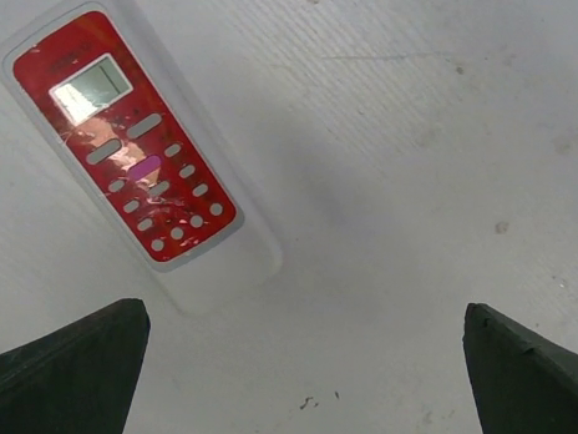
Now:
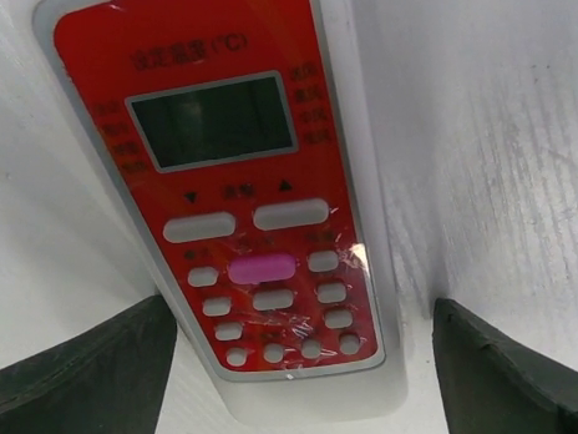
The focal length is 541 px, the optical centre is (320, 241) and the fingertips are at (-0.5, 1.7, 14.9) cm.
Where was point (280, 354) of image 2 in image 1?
[181, 231]
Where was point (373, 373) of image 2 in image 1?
[243, 231]
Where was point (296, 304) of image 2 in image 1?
[172, 186]
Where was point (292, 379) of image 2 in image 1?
[198, 256]
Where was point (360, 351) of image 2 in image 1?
[224, 211]
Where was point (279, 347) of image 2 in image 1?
[178, 228]
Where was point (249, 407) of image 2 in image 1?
[186, 295]
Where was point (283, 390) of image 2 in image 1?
[198, 270]
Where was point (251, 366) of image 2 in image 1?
[169, 250]
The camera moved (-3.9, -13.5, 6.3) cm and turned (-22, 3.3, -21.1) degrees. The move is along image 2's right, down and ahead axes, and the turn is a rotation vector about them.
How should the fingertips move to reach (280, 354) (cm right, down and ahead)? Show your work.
In image 1: (181, 231)
Lens distortion: small
With the camera's turn undone = (181, 231) rotated by (22, -3.3, 21.1) degrees = (187, -51)
Shift in y = -51 - 354 = -405 px
Pixels from centre = -51 - 241 = -292 px
Depth = (focal length * move down - pixels from centre * move ahead) / shift = (541 * (-13.5) - (-292) * 6.3) / (-405) = (-7303.5 - (-1839.6)) / (-405) = -5463.9 / (-405) = 13.5 cm
Right of the camera = (x - centre x) * depth / focal length = (280 - 320) * 13.5 / 541 = -1.0 cm
Down from the camera = (y - centre y) * depth / focal length = (354 - 241) * 13.5 / 541 = 2.8 cm
Offset = (right, down, depth) - fingertips = (-1.0, 2.8, 13.5) - (-0.5, 1.7, 14.9) = (-0.5, 1.1, -1.4) cm
Would the fingertips close on that exact spot? yes
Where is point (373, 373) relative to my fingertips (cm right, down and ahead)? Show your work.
In image 1: (243, 231)
Lens distortion: small
With the camera's turn undone = (243, 231) rotated by (22, -3.3, 21.1) degrees = (253, -23)
Shift in y = -23 - 373 = -396 px
Pixels from centre = -23 - 241 = -264 px
Depth = (focal length * move down - pixels from centre * move ahead) / shift = (541 * (-13.5) - (-264) * 6.3) / (-396) = (-7303.5 - (-1663.2)) / (-396) = -5640.3 / (-396) = 14.2 cm
Right of the camera = (x - centre x) * depth / focal length = (373 - 320) * 14.2 / 541 = 1.4 cm
Down from the camera = (y - centre y) * depth / focal length = (373 - 241) * 14.2 / 541 = 3.5 cm
Offset = (right, down, depth) - fingertips = (1.4, 3.5, 14.2) - (-0.5, 1.7, 14.9) = (1.9, 1.8, -0.7) cm
Would the fingertips close on that exact spot? yes
